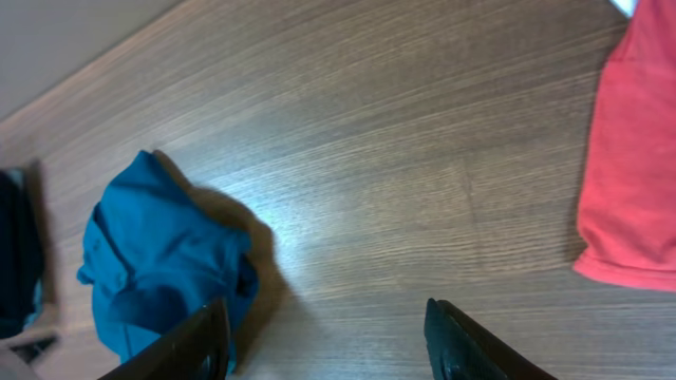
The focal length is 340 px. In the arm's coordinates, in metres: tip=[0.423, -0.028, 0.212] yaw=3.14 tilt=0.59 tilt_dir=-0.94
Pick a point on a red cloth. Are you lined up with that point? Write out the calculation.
Red cloth: pixel (627, 201)
Where the gripper would land: (430, 237)
Gap right in the image ≈ 0.139 m
Gap up in the image ≈ 0.032 m
Image right, in the arm's axes = (cos(yaw), sin(yaw)) = (cos(3.14), sin(3.14)) = (-1.000, 0.002)
Image up, in the arm's axes = (-sin(yaw), cos(yaw)) = (-0.002, -1.000)
Move = gap right * image right + gap up * image up = 0.139 * (-1.000, 0.002) + 0.032 * (-0.002, -1.000) = (-0.139, -0.032) m
Goal = tip + move = (0.423, -0.028) + (-0.139, -0.032) = (0.284, -0.060) m
Distance to move = sqrt((-0.139)^2 + (-0.032)^2) = 0.143 m
Lined up (within 0.02 m)? 0.143 >= 0.02, so no
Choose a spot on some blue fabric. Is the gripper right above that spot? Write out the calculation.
Blue fabric: pixel (167, 263)
Where the gripper would land: (430, 237)
Gap right in the image ≈ -0.248 m
Gap up in the image ≈ -0.030 m
Image right, in the arm's axes = (cos(yaw), sin(yaw)) = (cos(3.14), sin(3.14)) = (-1.000, 0.002)
Image up, in the arm's axes = (-sin(yaw), cos(yaw)) = (-0.002, -1.000)
Move = gap right * image right + gap up * image up = -0.248 * (-1.000, 0.002) + (-0.030) * (-0.002, -1.000) = (0.248, 0.030) m
Goal = tip + move = (0.423, -0.028) + (0.248, 0.030) = (0.671, 0.002) m
Distance to move = sqrt(0.248^2 + 0.030^2) = 0.250 m
Lined up (within 0.02 m)? 0.250 >= 0.02, so no
